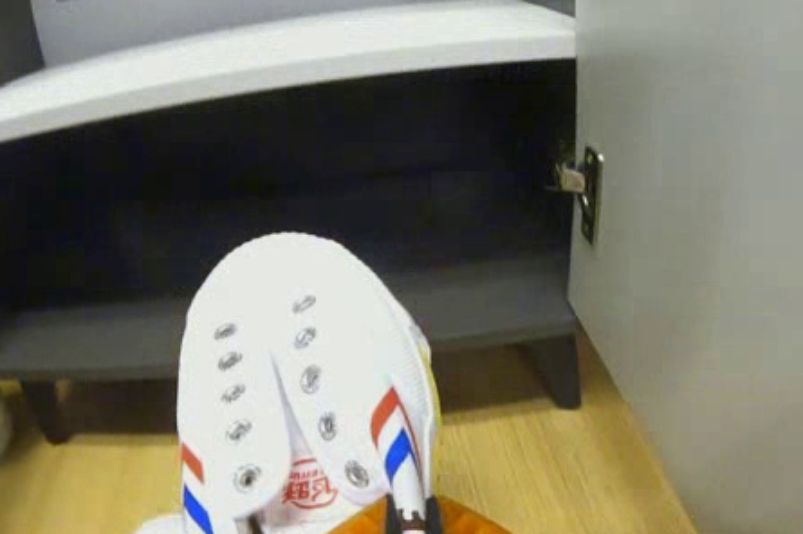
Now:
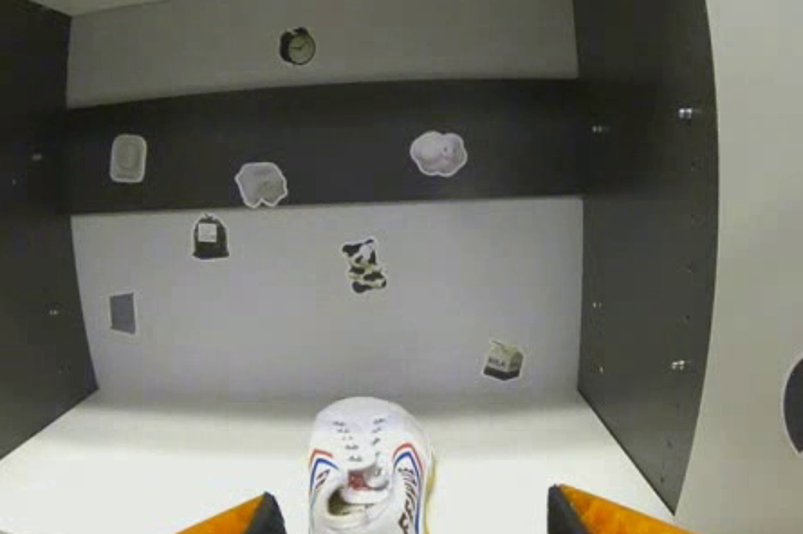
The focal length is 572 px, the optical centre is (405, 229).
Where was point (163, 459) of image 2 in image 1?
[102, 72]
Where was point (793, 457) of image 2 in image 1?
out of view
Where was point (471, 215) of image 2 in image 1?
out of view
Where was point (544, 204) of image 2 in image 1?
out of view
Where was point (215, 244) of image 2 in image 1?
out of view
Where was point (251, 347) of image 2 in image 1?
out of view
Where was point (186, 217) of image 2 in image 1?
out of view
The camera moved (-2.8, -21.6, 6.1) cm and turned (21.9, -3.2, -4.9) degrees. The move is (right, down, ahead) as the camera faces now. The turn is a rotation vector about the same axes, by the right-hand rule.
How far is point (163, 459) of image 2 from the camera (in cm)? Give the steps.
Same point in image 1: (102, 72)
Lens distortion: too large to triangulate
Depth by eye ≈ 40.6 cm
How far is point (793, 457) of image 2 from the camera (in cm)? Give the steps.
Same point in image 1: out of view, so can't triangulate
Depth by eye ≈ 16.7 cm
